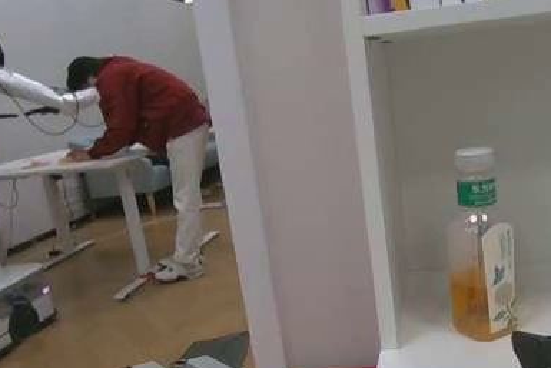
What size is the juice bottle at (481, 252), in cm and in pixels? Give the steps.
Physical size ≈ 20.4 cm
Opposite edges: (479, 148), (483, 339)
Size in pixels = √((483 − 479)² + (339 − 148)²) = 191 px
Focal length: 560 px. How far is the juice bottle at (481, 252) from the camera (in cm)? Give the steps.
Distance = focal length × physical size / size in pixels = 560 × 20.4 / 191 = 59.8 cm
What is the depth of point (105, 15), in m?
5.42
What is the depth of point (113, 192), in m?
5.03
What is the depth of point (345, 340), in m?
0.89
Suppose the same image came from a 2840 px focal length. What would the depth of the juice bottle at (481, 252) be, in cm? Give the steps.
Distance = focal length × physical size / size in pixels = 2840 × 20.4 / 191 = 303.3 cm
